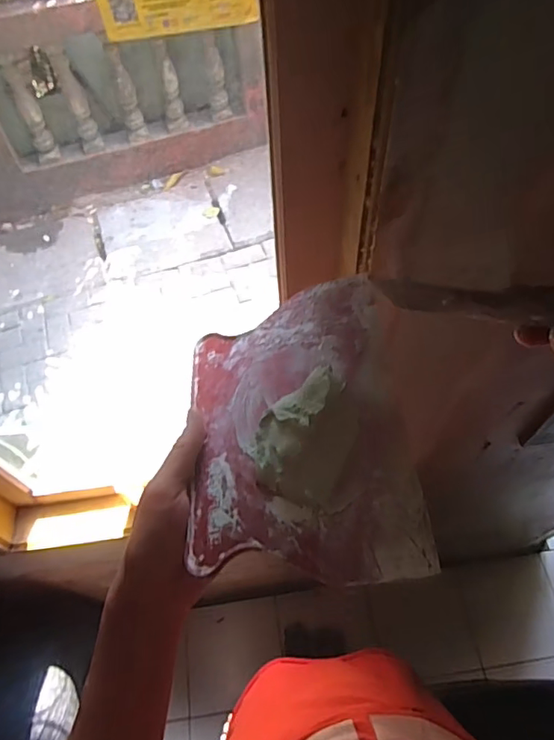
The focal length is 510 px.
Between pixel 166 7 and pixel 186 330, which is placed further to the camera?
pixel 186 330

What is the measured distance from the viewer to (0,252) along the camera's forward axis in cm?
253.2

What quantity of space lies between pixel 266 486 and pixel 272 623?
1.561m

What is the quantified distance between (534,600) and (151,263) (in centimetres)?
210.7

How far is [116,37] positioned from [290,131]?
0.449 feet

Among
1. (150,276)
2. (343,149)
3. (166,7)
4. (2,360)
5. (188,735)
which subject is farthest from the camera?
(150,276)

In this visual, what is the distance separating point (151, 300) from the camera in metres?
2.370

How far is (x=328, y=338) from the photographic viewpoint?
0.348 meters

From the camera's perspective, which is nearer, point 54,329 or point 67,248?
point 54,329

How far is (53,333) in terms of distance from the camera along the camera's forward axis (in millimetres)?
2267

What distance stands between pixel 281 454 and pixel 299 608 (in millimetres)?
1568

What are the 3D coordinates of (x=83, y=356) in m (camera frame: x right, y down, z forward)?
(-0.849, -0.061, 2.225)

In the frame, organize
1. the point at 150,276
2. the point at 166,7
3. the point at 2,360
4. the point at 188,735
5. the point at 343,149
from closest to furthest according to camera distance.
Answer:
the point at 166,7 < the point at 343,149 < the point at 188,735 < the point at 2,360 < the point at 150,276

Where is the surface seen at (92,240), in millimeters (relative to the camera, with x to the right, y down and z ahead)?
(-938, -657, 2576)

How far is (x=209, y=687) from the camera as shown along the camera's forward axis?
1.590m

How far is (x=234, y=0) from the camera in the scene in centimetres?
33.1

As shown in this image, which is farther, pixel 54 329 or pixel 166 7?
pixel 54 329

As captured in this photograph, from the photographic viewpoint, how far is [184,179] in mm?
2740

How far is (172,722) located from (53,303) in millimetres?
1759

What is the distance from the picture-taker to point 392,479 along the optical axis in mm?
277

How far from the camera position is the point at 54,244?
101.59 inches

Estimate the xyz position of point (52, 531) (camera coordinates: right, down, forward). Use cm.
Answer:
(-45.0, 32.3, 101.9)

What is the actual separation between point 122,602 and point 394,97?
1.125ft
